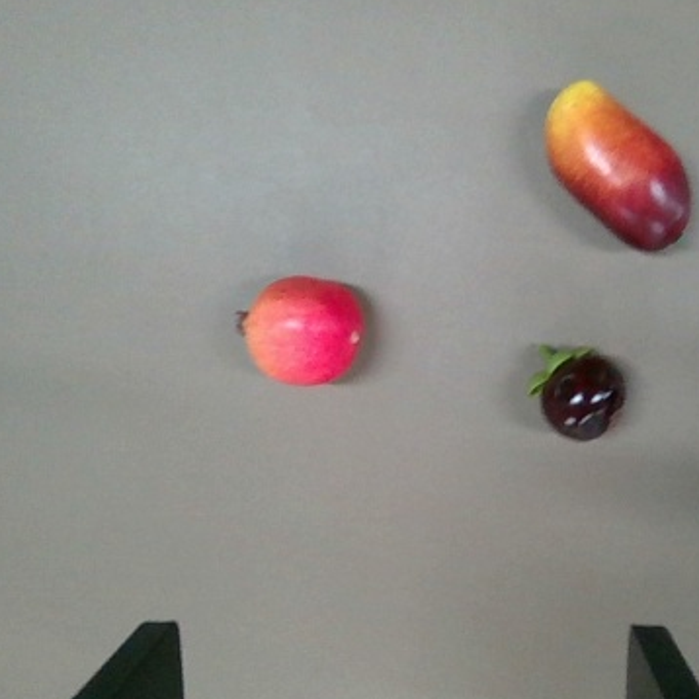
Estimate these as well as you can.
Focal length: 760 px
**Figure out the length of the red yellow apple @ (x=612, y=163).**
11.5 cm

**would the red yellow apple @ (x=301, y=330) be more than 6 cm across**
Yes

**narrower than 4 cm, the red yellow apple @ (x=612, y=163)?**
No

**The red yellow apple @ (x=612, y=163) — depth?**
47.3 cm

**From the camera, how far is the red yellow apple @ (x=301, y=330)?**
49.6 cm

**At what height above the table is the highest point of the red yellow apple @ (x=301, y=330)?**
7.1 cm

